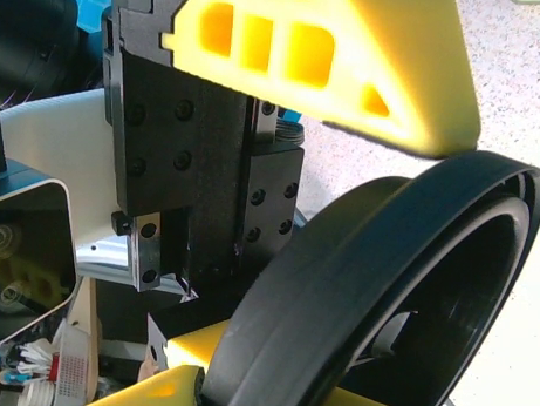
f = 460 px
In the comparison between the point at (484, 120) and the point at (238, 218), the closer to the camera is the point at (238, 218).
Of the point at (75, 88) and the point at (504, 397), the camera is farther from the point at (504, 397).
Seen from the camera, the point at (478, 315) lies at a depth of 11.2 centimeters.
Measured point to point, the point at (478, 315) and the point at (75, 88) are 16.5 centimeters apart.
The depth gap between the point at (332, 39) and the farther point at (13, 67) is 7.8 centimeters.
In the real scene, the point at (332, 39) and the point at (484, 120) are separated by 44.0 centimeters, point to point.
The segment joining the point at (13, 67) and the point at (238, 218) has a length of 10.3 centimeters.
